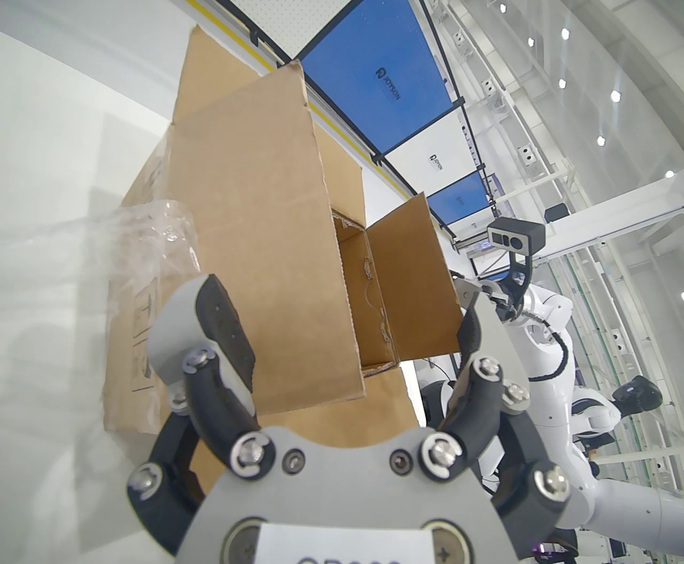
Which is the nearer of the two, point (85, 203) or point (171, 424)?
point (171, 424)

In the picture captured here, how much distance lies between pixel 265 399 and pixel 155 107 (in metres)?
1.435

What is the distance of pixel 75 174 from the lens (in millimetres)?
265

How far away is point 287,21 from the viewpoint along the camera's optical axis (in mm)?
1689

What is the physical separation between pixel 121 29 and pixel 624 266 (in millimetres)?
7821

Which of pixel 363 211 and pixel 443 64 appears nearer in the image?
pixel 363 211

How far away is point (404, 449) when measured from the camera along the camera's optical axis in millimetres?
61

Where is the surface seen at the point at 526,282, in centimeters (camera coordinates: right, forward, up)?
(25.4, 35.4, 0.0)

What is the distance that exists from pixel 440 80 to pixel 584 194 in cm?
442.5

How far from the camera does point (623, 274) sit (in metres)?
4.868

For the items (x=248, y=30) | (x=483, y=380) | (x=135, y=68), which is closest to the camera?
(x=483, y=380)

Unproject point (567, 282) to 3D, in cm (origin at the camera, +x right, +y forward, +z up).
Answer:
(487.7, 543.9, -1.4)

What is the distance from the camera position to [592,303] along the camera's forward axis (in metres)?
5.123

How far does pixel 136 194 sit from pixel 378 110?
281.7cm

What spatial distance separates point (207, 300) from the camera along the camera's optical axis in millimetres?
96

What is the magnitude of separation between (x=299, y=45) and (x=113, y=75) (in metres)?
1.468

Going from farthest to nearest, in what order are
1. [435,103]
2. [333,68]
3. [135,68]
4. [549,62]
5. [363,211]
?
1. [549,62]
2. [435,103]
3. [333,68]
4. [135,68]
5. [363,211]

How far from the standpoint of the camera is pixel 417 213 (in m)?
0.365

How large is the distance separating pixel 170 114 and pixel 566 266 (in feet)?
23.493

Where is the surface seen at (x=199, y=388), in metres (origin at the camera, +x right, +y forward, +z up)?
(-0.042, 0.071, -0.030)

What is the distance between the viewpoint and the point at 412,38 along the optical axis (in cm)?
189.9

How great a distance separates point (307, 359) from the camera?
5.38 inches

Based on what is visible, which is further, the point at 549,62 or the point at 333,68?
the point at 549,62
